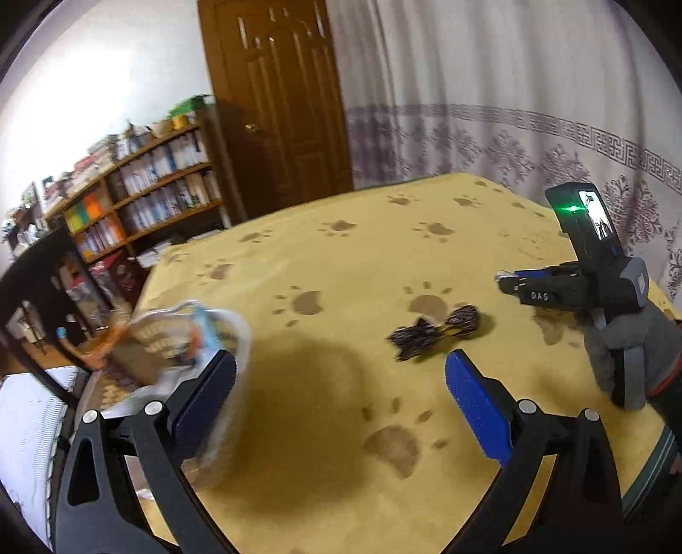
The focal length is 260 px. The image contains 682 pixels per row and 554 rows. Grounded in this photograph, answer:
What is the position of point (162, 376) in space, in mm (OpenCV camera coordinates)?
(-149, 83, 174)

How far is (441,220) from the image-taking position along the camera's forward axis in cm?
42.6

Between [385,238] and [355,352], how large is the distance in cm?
21.6

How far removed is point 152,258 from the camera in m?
1.505

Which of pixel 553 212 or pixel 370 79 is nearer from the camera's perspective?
pixel 553 212

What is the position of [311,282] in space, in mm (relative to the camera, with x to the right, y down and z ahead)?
(-36, 5, 343)

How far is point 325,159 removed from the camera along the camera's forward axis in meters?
1.665

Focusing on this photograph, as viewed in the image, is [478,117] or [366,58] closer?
[478,117]

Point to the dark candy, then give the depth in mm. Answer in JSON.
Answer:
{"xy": [435, 330], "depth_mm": 219}

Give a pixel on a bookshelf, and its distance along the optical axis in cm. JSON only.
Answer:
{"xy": [140, 192], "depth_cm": 127.2}

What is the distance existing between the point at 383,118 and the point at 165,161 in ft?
4.341

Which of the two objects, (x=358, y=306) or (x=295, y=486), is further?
(x=358, y=306)

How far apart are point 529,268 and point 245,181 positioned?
68.10 inches

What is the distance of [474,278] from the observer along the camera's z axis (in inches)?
11.81

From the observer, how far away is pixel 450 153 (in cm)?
90.6

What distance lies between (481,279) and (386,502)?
0.885 ft

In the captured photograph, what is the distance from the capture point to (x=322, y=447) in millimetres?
175

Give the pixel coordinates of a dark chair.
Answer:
[39, 289]

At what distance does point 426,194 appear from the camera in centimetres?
52.7

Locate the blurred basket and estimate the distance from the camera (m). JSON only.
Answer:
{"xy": [183, 336], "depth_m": 0.224}

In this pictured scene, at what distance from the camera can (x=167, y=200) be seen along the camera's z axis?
138.9 cm
